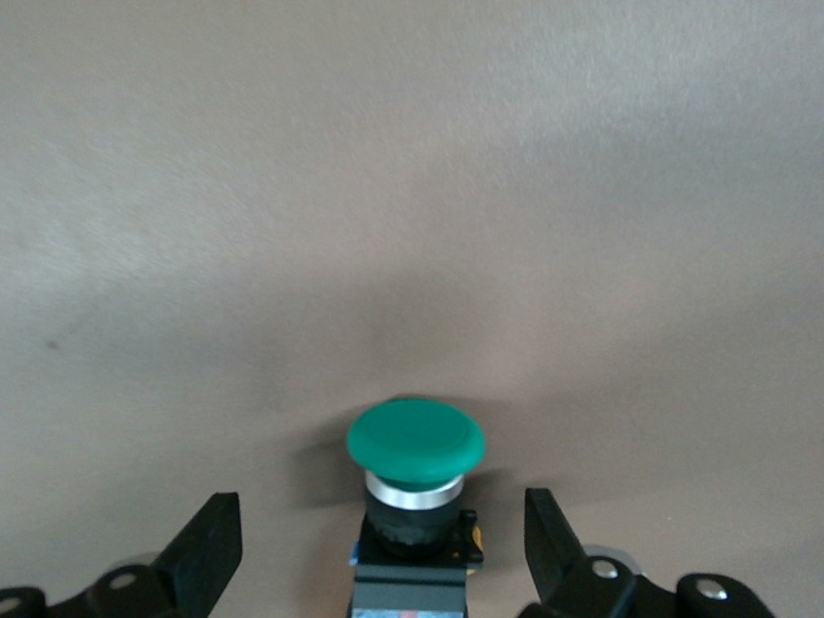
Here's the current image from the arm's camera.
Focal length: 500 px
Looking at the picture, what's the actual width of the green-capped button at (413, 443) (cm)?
3.8 cm wide.
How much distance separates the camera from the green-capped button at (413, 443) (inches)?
The depth is 5.4 in.
